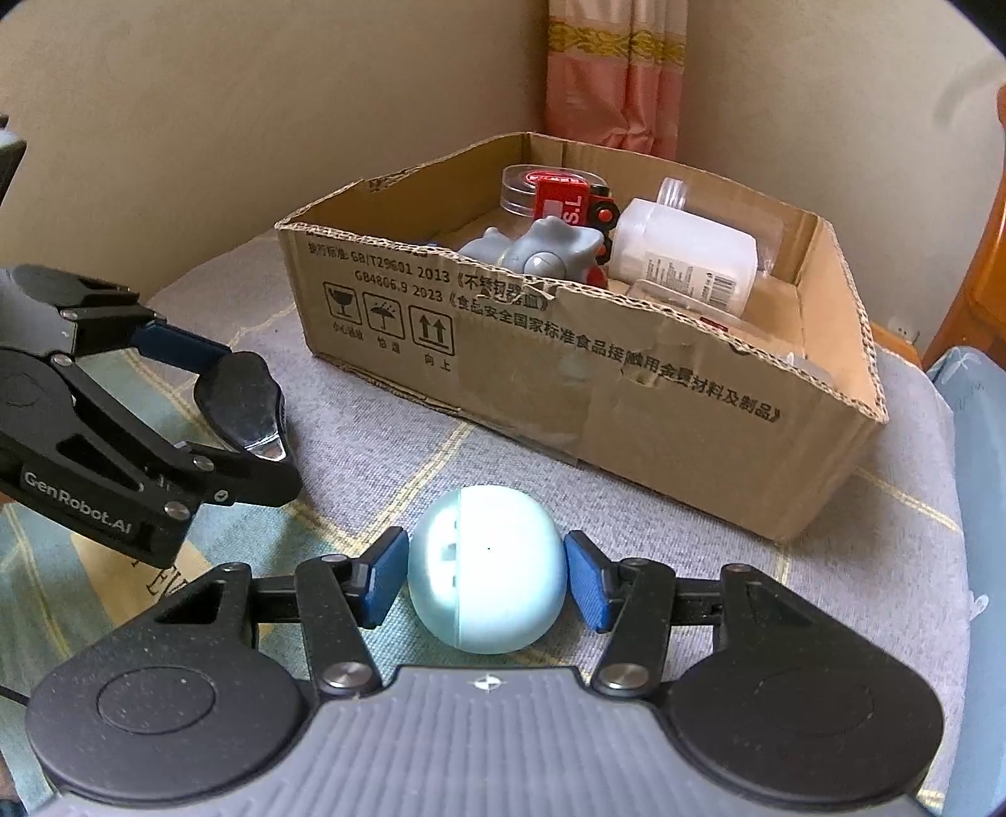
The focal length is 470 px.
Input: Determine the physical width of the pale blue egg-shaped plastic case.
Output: roughly 43 millimetres
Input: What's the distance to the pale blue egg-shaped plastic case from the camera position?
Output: roughly 121 millimetres
